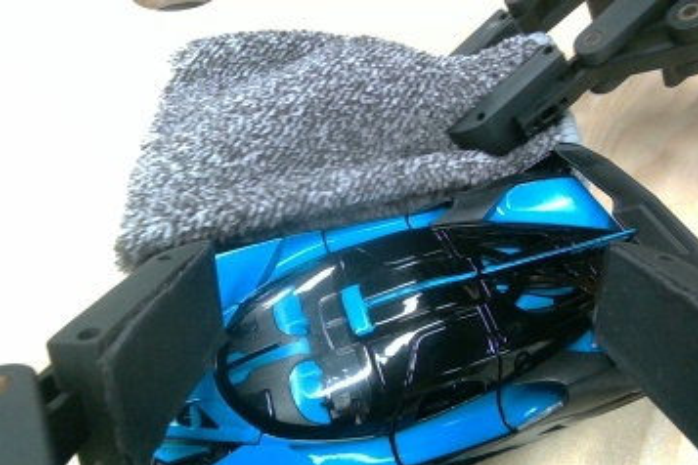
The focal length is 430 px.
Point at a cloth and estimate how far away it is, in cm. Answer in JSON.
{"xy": [323, 126], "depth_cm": 12.2}
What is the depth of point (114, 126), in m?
0.17
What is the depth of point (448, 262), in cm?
9.8
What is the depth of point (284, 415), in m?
0.09
